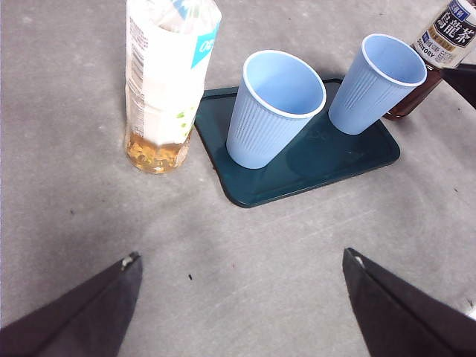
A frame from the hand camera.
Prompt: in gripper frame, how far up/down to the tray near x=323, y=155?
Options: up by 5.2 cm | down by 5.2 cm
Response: down by 5.2 cm

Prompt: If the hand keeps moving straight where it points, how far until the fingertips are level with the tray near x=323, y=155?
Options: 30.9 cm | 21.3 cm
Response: 30.9 cm

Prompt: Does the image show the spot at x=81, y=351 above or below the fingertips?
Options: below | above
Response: below

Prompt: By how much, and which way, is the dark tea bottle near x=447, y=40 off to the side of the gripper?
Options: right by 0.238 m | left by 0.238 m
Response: right by 0.238 m

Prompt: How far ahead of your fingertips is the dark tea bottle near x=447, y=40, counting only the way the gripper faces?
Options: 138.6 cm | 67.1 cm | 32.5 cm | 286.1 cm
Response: 32.5 cm

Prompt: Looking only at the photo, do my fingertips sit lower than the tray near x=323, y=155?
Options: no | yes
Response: yes

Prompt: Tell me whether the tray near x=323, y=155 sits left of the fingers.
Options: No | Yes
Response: No

